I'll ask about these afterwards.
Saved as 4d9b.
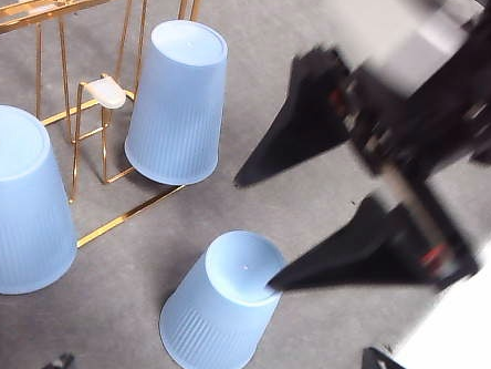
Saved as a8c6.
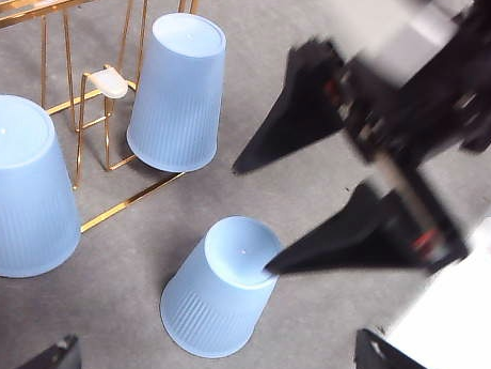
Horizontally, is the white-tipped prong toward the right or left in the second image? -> Left.
